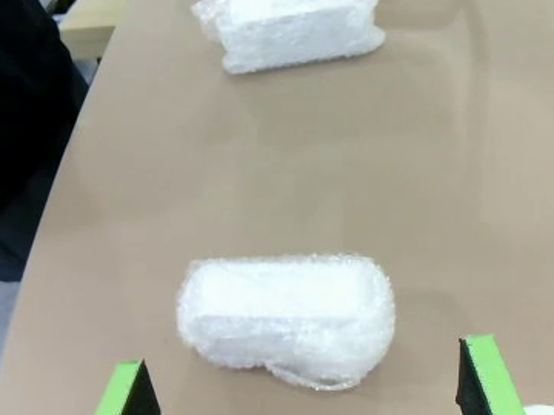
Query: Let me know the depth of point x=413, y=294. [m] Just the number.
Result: 0.458
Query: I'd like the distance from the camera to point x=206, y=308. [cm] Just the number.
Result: 38.8
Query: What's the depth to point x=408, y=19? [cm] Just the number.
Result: 59.7
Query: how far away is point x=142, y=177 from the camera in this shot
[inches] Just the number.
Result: 21.5
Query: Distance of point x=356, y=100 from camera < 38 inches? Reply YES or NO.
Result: YES
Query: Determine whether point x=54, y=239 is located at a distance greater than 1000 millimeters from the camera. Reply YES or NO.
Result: NO
